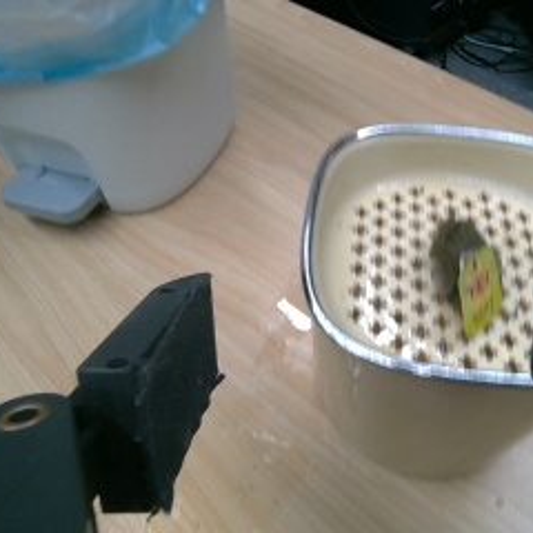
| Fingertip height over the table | 7 inches. |
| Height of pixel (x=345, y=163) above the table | 5 inches. |
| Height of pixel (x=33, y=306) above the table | 0 inches. |
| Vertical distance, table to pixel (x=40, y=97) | 4 inches. |
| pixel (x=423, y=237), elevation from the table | 4 inches. |
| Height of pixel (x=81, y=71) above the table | 5 inches. |
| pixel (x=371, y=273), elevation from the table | 4 inches. |
